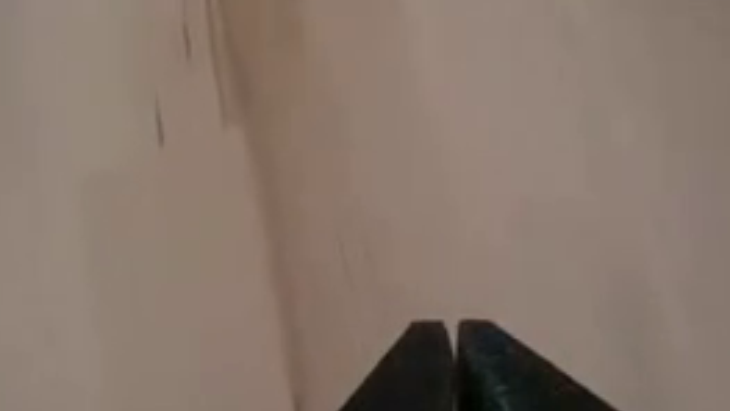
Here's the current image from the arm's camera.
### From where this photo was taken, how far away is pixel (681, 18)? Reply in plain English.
The range from the camera to pixel (681, 18) is 19.6 centimeters.

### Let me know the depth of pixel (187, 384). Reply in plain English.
The camera is separated from pixel (187, 384) by 19.4 centimeters.

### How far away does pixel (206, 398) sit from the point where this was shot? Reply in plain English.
In this image, the depth of pixel (206, 398) is roughly 19.2 centimeters.

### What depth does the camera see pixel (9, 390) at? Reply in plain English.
The estimated depth of pixel (9, 390) from the camera is 20.2 centimeters.

